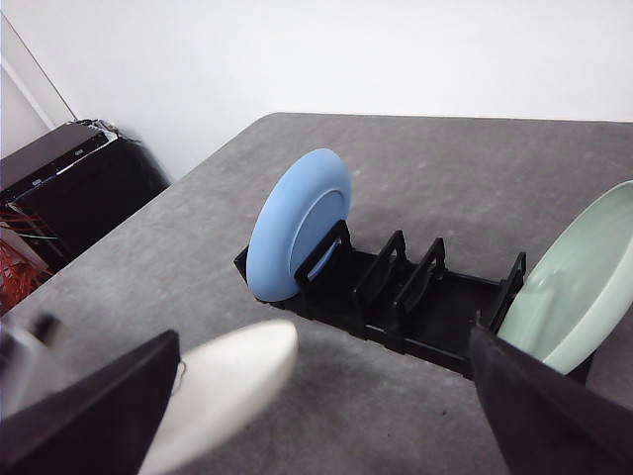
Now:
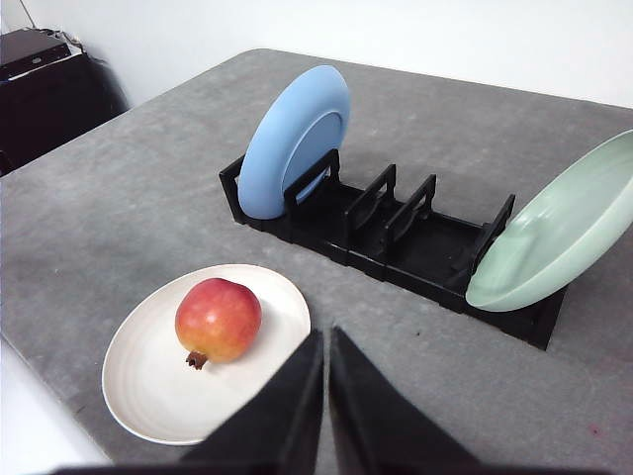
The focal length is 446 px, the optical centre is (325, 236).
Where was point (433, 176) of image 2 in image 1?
[439, 239]
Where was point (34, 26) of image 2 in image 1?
[75, 118]
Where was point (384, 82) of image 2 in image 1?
[392, 131]
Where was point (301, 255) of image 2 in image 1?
[321, 332]
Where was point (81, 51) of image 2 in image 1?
[117, 136]
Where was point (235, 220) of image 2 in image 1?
[257, 299]
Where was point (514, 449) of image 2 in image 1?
out of view
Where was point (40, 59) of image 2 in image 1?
[81, 151]
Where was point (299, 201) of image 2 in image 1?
[311, 278]
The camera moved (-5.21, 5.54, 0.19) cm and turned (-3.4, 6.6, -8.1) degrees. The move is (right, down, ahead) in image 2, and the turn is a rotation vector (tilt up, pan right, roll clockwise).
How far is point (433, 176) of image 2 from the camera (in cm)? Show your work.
In image 1: (439, 239)
Lens distortion: small
Without the rotation = (439, 239) rotated by (3.4, -6.6, 8.1) degrees = (386, 225)
Shift in y = 225 - 176 = 49 px
Pixels from centre = 225 - 236 = -11 px
Depth = (focal length * move down - pixels from centre * move ahead) / shift = (446 * 5.54 - (-11) * 0.19) / 49 = (2470.84 - (-2.09)) / 49 = 2472.93 / 49 = 50.5 cm
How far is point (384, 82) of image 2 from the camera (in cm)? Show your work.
In image 1: (392, 131)
Lens distortion: small
Without the rotation = (392, 131) rotated by (3.4, -6.6, 8.1) degrees = (357, 111)
Shift in y = 111 - 82 = 29 px
Pixels from centre = 111 - 236 = -125 px
Depth = (focal length * move down - pixels from centre * move ahead) / shift = (446 * 5.54 - (-125) * 0.19) / 29 = (2470.84 - (-23.75)) / 29 = 2494.59 / 29 = 86.0 cm
